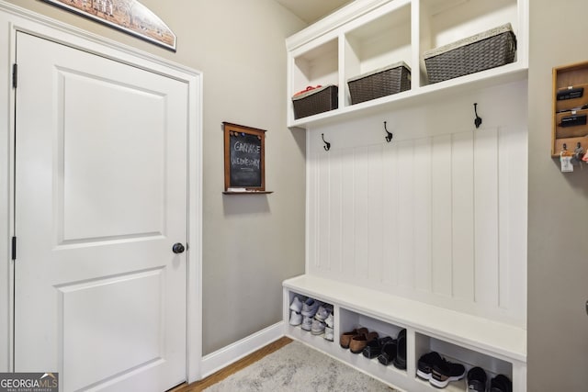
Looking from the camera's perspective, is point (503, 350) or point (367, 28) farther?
point (367, 28)

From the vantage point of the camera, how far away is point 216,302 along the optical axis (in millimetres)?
2012

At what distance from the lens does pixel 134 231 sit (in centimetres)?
164

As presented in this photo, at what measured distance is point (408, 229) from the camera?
80.4 inches

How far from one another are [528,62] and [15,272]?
2557mm

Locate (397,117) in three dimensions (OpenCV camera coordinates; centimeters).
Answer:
(76, -58, 209)

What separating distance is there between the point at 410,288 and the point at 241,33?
2248 millimetres

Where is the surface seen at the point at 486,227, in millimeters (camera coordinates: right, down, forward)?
(1165, 189, 1725)

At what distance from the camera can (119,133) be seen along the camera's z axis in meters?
1.58

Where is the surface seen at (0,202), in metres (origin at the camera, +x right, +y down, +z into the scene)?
(-1.29, 0.03, 1.25)

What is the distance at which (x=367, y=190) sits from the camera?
2254 mm

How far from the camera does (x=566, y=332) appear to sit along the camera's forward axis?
4.08ft

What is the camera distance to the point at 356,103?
6.73ft

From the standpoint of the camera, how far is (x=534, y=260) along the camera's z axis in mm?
1321

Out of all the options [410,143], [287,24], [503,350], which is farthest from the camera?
[287,24]

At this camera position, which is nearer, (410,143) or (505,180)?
(505,180)

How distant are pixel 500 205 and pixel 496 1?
3.99 feet

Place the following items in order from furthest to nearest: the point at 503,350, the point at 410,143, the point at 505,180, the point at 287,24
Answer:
the point at 287,24 → the point at 410,143 → the point at 505,180 → the point at 503,350

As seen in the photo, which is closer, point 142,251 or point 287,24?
point 142,251

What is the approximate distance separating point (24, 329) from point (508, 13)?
303 centimetres

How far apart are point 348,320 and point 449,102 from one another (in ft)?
5.62

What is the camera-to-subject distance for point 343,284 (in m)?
2.39

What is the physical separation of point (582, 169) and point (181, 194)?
2.04 meters
